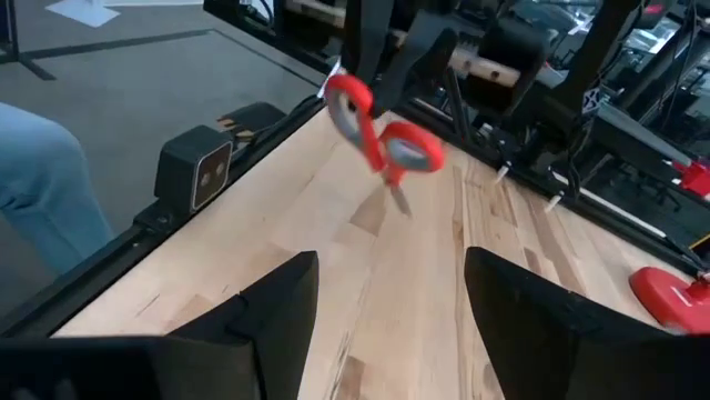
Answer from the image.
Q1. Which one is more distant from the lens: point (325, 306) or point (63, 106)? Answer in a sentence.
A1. Looking at point (325, 306) and point (63, 106), the one further back is point (63, 106).

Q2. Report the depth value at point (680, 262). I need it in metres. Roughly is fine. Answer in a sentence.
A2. The distance from the camera to point (680, 262) is 0.64m.

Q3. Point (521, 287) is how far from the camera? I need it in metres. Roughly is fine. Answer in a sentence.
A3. The depth at point (521, 287) is 0.08m.

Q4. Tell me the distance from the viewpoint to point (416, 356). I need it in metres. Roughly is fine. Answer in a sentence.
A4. The distance from the camera to point (416, 356) is 0.25m.

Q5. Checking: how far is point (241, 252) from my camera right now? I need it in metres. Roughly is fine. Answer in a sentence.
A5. Looking through the camera, point (241, 252) is about 0.25m away.

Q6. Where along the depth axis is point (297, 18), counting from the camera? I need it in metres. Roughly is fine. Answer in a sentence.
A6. The depth of point (297, 18) is 0.21m.

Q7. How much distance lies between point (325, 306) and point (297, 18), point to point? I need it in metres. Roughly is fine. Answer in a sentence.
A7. The vector from point (325, 306) to point (297, 18) has a length of 0.18m.

